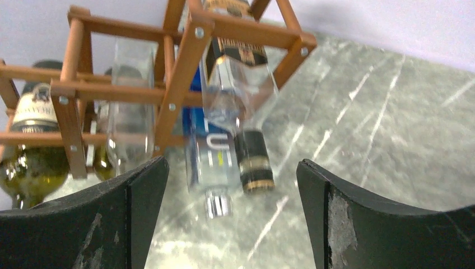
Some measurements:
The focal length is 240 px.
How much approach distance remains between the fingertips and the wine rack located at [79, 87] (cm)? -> I'd say 10.5 centimetres.
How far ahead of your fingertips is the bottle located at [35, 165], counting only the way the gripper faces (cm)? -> 8.9 centimetres.
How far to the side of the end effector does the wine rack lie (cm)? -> Around 15.4 centimetres left.
